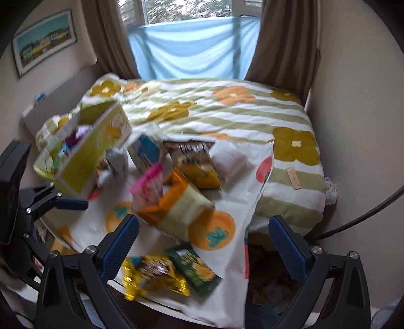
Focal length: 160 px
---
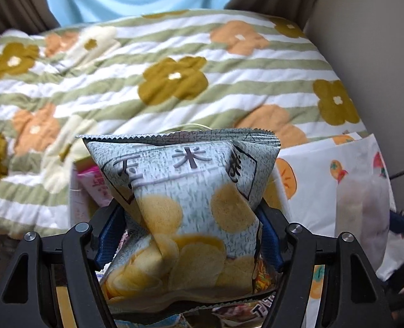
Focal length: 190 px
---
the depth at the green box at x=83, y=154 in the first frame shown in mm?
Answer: 291 mm
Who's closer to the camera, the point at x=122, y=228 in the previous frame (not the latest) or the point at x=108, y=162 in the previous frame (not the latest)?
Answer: the point at x=122, y=228 in the previous frame (not the latest)
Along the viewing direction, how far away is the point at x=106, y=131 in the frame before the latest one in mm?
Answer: 353 mm
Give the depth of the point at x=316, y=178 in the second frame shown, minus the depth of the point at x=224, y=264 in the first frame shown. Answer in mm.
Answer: 140 mm
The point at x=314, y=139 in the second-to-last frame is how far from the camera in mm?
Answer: 606 mm
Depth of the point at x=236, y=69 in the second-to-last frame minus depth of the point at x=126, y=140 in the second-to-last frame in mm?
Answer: 759 mm
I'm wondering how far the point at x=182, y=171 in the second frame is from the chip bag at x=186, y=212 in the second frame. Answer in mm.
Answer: 15 mm
